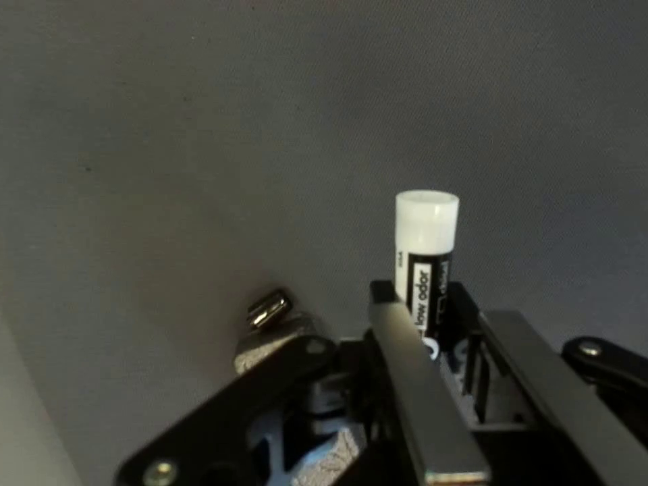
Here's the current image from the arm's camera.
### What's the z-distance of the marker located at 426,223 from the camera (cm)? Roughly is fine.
About 14 centimeters.

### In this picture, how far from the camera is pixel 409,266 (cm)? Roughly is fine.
About 15 centimeters.

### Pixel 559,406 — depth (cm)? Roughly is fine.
Maybe 9 centimeters.

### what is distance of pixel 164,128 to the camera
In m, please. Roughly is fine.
It's about 0.28 meters away.

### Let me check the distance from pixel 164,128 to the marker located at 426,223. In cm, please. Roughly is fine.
My estimate is 20 centimeters.

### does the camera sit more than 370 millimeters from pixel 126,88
no

